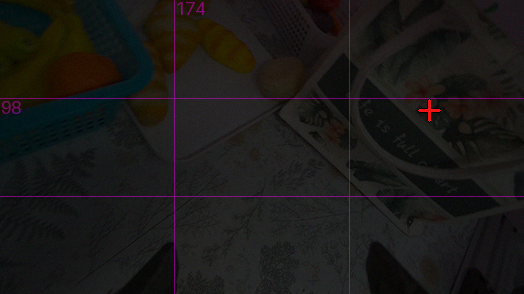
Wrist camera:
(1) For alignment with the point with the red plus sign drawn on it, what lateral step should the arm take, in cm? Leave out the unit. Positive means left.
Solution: -19.2
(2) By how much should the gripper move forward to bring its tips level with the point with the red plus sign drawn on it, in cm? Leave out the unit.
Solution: 20.7
